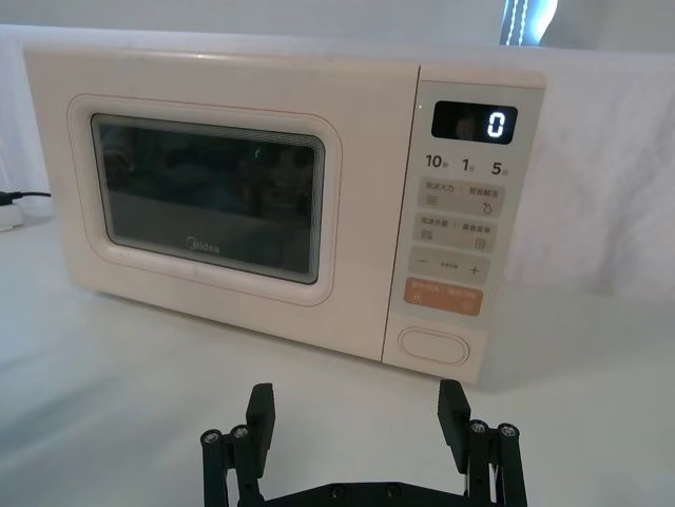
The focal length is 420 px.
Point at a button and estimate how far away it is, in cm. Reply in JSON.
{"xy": [432, 345], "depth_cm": 33.9}
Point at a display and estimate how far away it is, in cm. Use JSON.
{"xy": [458, 120], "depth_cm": 27.6}
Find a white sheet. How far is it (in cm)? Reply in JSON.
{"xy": [594, 226], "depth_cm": 59.8}
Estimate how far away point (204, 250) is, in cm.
38.5
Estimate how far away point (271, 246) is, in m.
0.362
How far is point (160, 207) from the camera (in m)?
0.380
